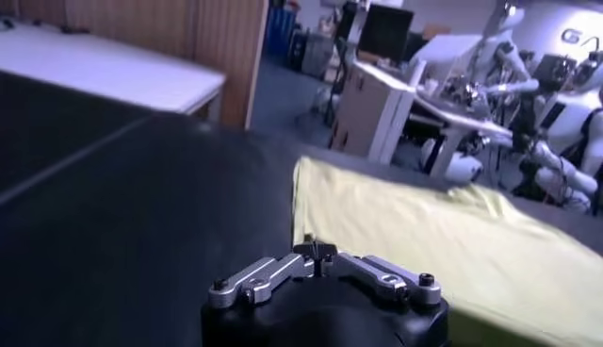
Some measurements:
(1) For this image, determine the depth of point (36,168).
1. 39cm
2. 65cm
3. 23cm
Solution: 1. 39cm
(2) Checking: how far is point (23,324) from the shirt @ (424,236)?
1. 19cm
2. 48cm
3. 30cm
Solution: 2. 48cm
(3) The shirt @ (424,236) closer than 100cm to the lens?
1. No
2. Yes
Solution: 2. Yes
(4) Tell me if point (222,113) is nearer to the camera than 63cm.
1. Yes
2. No
Solution: 2. No
(5) Is the gap between the camera and point (351,69) smaller than 300cm?
1. No
2. Yes
Solution: 2. Yes
(6) Less than 30cm from the camera: is that where point (208,182) is?
1. No
2. Yes
Solution: 1. No
